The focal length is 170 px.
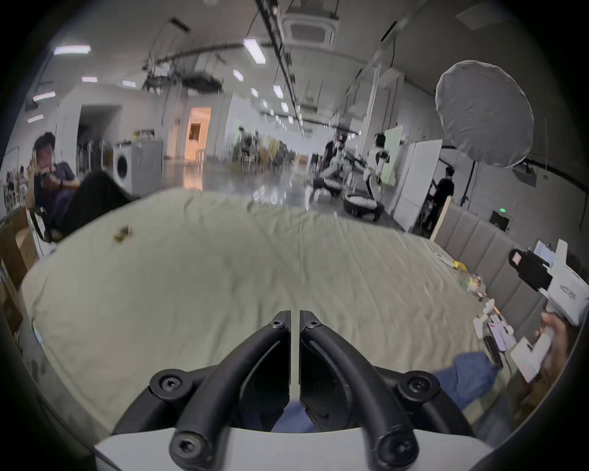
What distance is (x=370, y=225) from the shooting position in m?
1.053

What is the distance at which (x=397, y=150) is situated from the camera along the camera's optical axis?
3.163m

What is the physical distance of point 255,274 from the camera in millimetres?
446

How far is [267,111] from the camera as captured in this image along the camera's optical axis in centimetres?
603.9

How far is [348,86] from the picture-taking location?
16.877 feet

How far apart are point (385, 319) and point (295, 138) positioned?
7538 mm

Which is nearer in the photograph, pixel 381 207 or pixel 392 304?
pixel 392 304

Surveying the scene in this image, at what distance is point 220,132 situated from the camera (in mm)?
5702

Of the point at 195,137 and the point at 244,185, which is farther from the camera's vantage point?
the point at 195,137

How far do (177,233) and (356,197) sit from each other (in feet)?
9.470

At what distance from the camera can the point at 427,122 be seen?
15.690ft

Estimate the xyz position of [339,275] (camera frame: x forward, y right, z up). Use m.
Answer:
(0.516, 0.138, -0.121)

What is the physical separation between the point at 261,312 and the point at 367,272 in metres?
0.392

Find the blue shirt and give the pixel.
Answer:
(462, 378)

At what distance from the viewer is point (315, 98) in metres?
5.886

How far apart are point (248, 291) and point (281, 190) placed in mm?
3483

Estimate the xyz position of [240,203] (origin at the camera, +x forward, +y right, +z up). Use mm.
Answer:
(918, -299, 181)

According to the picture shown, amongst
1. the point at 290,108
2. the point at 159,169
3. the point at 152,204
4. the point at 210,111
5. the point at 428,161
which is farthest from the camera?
the point at 290,108
